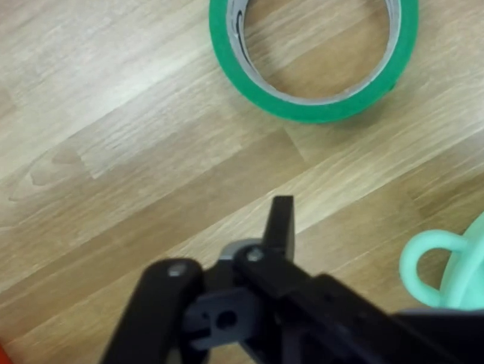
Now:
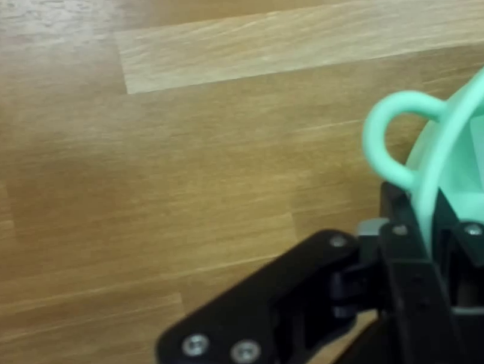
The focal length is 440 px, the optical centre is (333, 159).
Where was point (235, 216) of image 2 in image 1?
hidden
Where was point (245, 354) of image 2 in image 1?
on the gripper
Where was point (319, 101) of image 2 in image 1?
[331, 248]
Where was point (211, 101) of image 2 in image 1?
hidden
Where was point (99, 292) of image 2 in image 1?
out of view
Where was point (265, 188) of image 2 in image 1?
hidden
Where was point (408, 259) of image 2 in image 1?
on the gripper
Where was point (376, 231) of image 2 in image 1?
on the gripper
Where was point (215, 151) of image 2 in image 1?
hidden
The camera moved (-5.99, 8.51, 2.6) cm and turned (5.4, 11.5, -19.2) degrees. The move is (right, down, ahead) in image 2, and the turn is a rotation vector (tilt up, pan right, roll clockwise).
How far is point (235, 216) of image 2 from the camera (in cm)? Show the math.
In image 1: hidden, so can't triangulate
Depth by eye ≈ 19.5 cm
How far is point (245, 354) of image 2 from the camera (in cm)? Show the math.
In image 1: it moves with the camera, so can't triangulate
Depth by eye ≈ 8.6 cm
